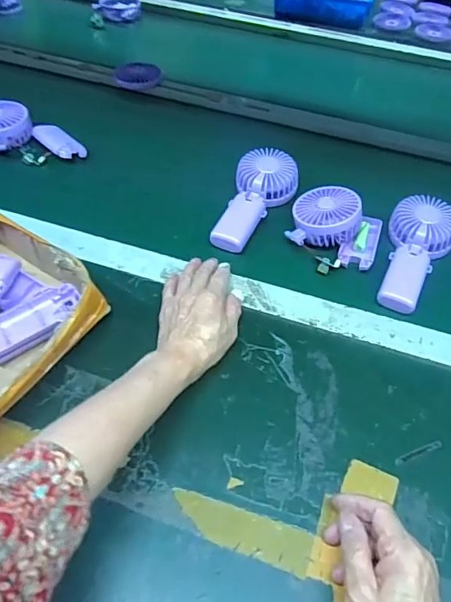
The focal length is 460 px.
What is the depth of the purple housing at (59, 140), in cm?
70.5
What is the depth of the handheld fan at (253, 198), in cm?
61.7
